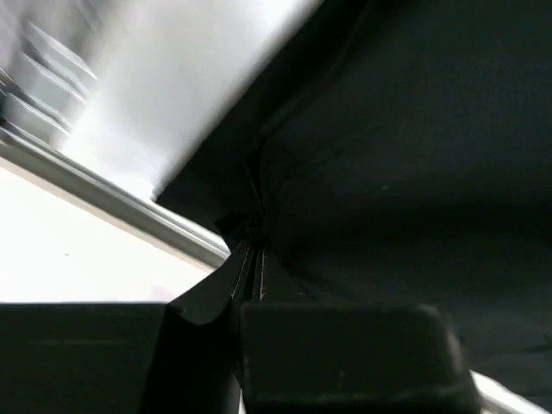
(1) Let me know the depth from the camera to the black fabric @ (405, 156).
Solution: About 14.6 cm.
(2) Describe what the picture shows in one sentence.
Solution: A close-up from a gripper camera shows dark, black-looking fabric bunched near the dark gripper fingers, with a bright white surface and a silvery metallic edge to the left.
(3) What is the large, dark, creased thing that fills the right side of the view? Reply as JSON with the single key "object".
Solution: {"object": "black fabric"}
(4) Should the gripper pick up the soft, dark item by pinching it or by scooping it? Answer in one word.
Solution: Pinching
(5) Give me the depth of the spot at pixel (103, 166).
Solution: 18.2 cm.
